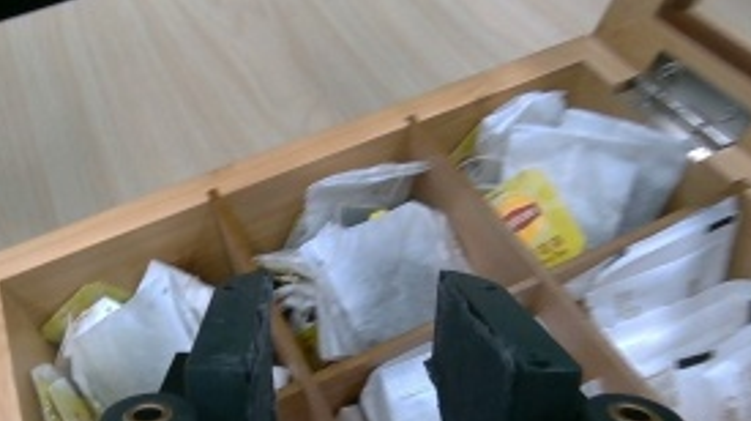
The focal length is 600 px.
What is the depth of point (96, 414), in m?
0.172
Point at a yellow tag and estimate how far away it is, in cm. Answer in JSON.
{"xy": [525, 203], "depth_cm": 18.5}
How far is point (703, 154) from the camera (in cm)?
18.0
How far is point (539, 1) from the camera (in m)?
0.354
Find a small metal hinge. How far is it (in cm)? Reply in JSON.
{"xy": [684, 102], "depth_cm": 18.9}
